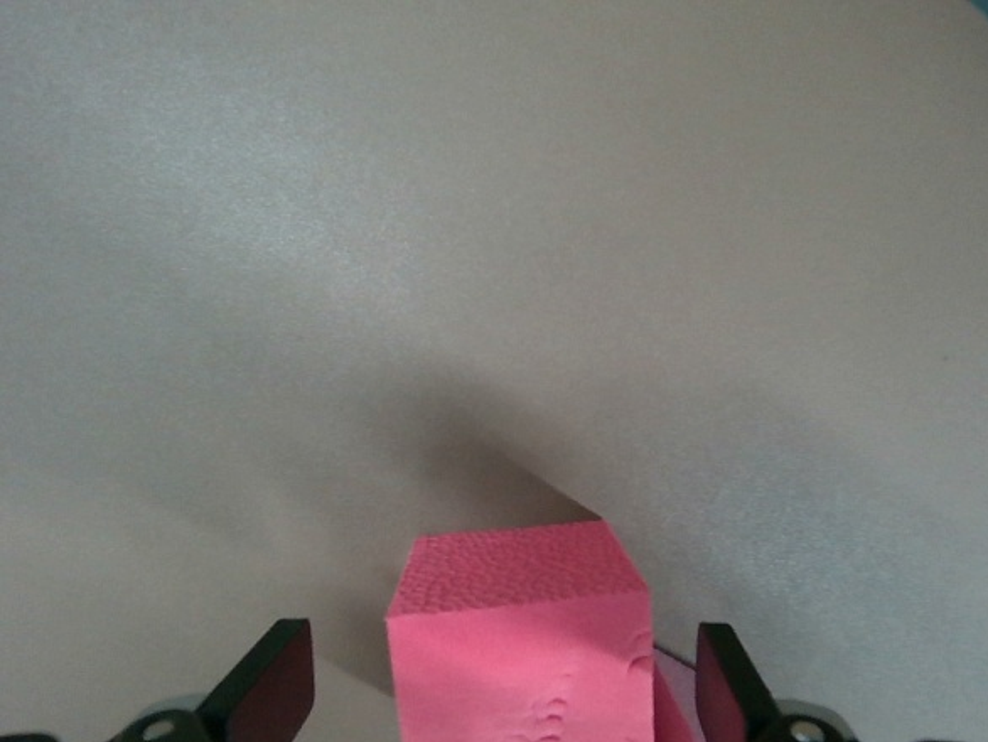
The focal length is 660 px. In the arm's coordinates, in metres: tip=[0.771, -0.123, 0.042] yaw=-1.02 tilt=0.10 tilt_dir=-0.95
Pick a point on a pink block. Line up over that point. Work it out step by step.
Pink block: at (523, 624)
Where the gripper would land: (503, 659)
Offset right in the image ≈ 0.004 m
Offset up in the image ≈ 0.015 m
Image right, in the arm's axes = (cos(yaw), sin(yaw)) = (cos(-1.02), sin(-1.02)) = (0.523, -0.852)
Image up, in the arm's axes = (-sin(yaw), cos(yaw)) = (0.852, 0.523)
Move = offset right × image right + offset up × image up = 0.004 × (0.523, -0.852) + 0.015 × (0.852, 0.523) = (0.015, 0.004) m
Goal = tip + move = (0.771, -0.123) + (0.015, 0.004) = (0.786, -0.119) m
Distance to move = √(0.015² + 0.004²) = 0.016 m
Lined up before the move (within 0.02 m)? 0.016 < 0.02, so yes
